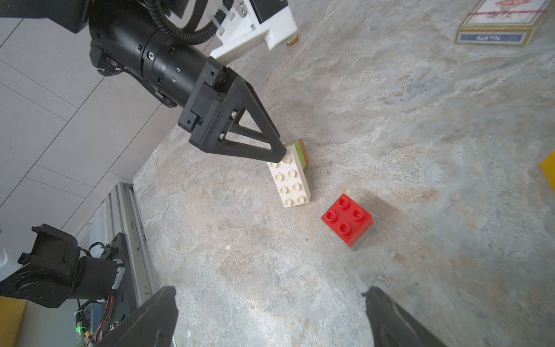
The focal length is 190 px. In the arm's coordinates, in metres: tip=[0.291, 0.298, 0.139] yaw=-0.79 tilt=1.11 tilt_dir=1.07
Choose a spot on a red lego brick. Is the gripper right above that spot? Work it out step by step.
Red lego brick: pixel (347, 218)
Spot straight below the gripper: (333, 307)
Error right in the image ≈ 0.033 m
Error up in the image ≈ 0.063 m
Image right, in the arm's axes = (cos(yaw), sin(yaw)) = (cos(-0.79), sin(-0.79)) = (0.704, -0.710)
Image up, in the arm's axes = (-sin(yaw), cos(yaw)) = (0.710, 0.704)
Move = error right × image right + error up × image up = 0.033 × (0.704, -0.710) + 0.063 × (0.710, 0.704) = (0.068, 0.021) m
New position = tip + move = (0.291, 0.298) + (0.068, 0.021) = (0.359, 0.319) m
Distance to move = √(0.068² + 0.021²) = 0.071 m
Lined up (within 0.02 m)? 0.071 ≥ 0.02, so no
